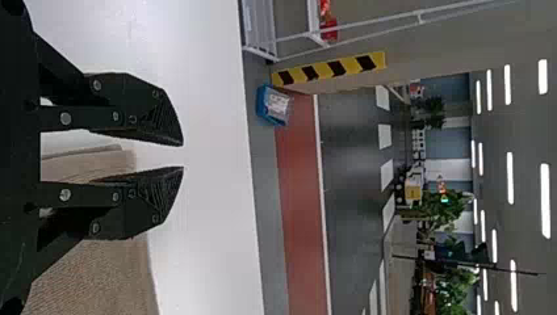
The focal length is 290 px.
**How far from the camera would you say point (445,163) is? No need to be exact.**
13.1 m

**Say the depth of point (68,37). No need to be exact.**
0.2 m

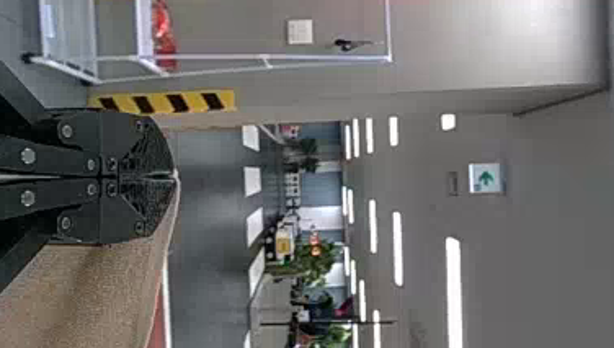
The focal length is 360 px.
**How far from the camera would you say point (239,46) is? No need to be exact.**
1.8 m

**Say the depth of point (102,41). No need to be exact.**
1.8 m

